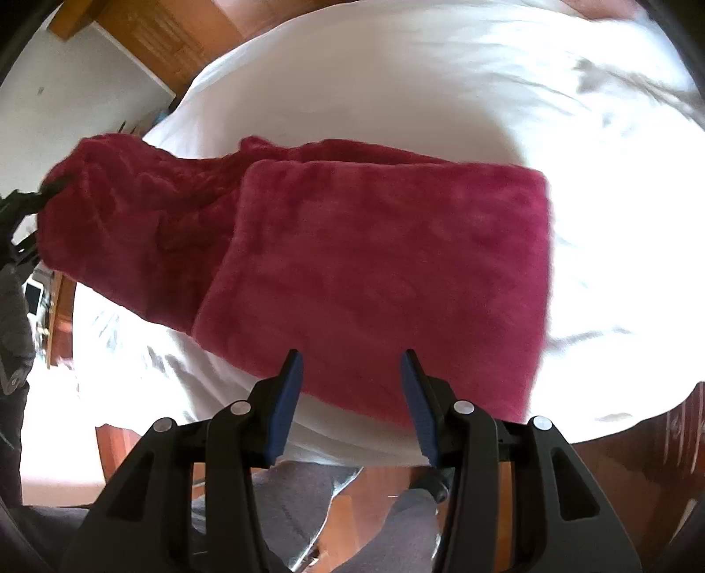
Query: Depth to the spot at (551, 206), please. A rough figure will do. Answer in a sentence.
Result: Its depth is about 21 cm.
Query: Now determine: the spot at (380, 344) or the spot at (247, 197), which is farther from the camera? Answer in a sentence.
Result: That's the spot at (247, 197).
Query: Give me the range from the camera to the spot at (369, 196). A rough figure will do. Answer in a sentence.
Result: That's 20 cm.
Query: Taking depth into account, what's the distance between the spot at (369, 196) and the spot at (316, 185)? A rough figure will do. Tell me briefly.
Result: About 4 cm.
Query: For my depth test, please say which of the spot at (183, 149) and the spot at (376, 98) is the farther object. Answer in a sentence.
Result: The spot at (183, 149) sits farther back.
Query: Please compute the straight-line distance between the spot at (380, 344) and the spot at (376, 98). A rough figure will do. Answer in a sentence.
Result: I get 30 cm.
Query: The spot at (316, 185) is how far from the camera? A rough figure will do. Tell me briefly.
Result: Close to 21 cm.
